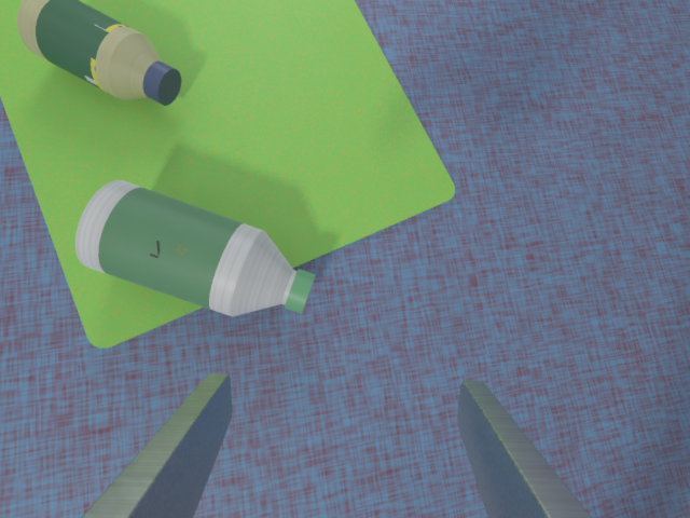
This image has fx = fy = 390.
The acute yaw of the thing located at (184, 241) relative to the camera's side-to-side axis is 18°.
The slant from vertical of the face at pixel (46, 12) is 79°.
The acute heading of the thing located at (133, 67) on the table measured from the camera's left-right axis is 26°.
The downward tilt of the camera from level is 75°.
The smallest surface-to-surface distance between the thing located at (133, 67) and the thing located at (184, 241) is 0.075m.
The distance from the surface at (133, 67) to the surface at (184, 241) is 0.152m.
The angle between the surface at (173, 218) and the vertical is 66°.
